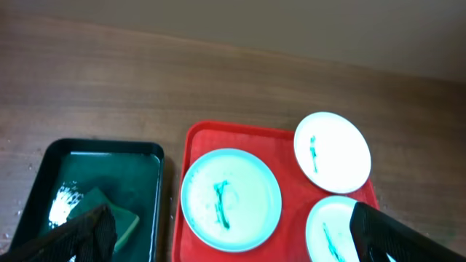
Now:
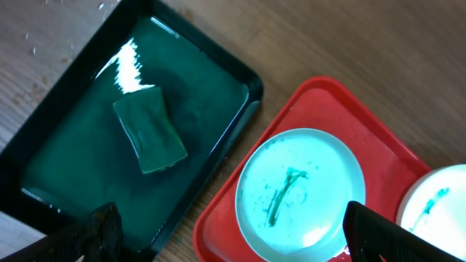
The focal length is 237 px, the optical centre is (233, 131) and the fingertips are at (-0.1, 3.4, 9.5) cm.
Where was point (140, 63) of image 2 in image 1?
[75, 183]
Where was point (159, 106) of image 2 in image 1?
[101, 197]
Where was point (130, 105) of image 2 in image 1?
[79, 207]
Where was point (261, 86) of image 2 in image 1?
[160, 147]
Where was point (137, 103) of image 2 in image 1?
[84, 203]
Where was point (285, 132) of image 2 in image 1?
[195, 164]
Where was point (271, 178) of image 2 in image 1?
[206, 198]
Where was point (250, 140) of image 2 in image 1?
[176, 185]
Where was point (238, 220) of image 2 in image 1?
[203, 239]
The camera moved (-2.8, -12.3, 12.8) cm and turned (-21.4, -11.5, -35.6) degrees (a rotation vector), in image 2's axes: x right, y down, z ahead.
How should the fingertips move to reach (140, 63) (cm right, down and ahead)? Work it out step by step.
Match in image 1: (75, 183)
Lens distortion: small
With the camera's turn undone = (75, 183) rotated by (21.4, 11.5, 35.6) degrees = (153, 15)
Parallax in y = 15 - 63 = -48 px
Pixels from centre = 15 - 131 = -116 px
Depth = (focal length * move down - pixels from centre * move ahead) / parallax = (237 * (-12.3) - (-116) * 12.8) / (-48) = (-2915.1 - (-1484.8)) / (-48) = -1430.3 / (-48) = 29.8 cm
Right of the camera ≈ -11.8 cm
Down from the camera ≈ -8.6 cm
Offset = (right, down, depth) - fingertips = (-11.8, -8.6, 29.8) - (-0.1, 3.4, 9.5) = (-11.7, -12.0, 20.3) cm
If I closed now, would that point be between the fingertips? no
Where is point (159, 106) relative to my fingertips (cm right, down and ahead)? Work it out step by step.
Match in image 1: (101, 197)
Lens distortion: small
With the camera's turn undone = (101, 197) rotated by (21.4, 11.5, 35.6) degrees = (167, 41)
Parallax in y = 41 - 106 = -65 px
Pixels from centre = 41 - 131 = -90 px
Depth = (focal length * move down - pixels from centre * move ahead) / parallax = (237 * (-12.3) - (-90) * 12.8) / (-65) = (-2915.1 - (-1152)) / (-65) = -1763.1 / (-65) = 27.1 cm
Right of the camera = (x - centre x) * depth / focal length = (159 - 233) * 27.1 / 237 = -8.5 cm
Down from the camera = (y - centre y) * depth / focal length = (106 - 131) * 27.1 / 237 = -2.9 cm
Offset = (right, down, depth) - fingertips = (-8.5, -2.9, 27.1) - (-0.1, 3.4, 9.5) = (-8.4, -6.3, 17.6) cm
If I closed now, would that point be between the fingertips? no
